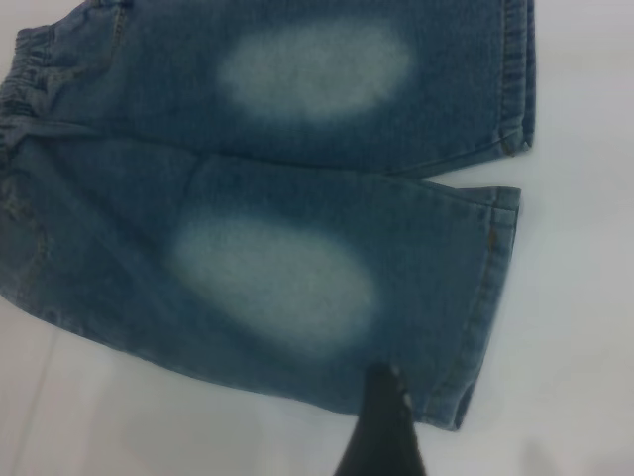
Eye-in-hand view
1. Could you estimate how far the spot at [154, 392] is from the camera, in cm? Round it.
Maybe 47 cm.
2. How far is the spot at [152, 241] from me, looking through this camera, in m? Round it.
About 0.52 m.
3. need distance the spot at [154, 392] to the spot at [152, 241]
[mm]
It comes to 126 mm.
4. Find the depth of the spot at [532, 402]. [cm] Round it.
Around 39 cm.
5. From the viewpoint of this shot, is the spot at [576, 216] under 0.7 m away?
Yep
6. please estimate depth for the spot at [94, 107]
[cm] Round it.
Estimated at 59 cm.
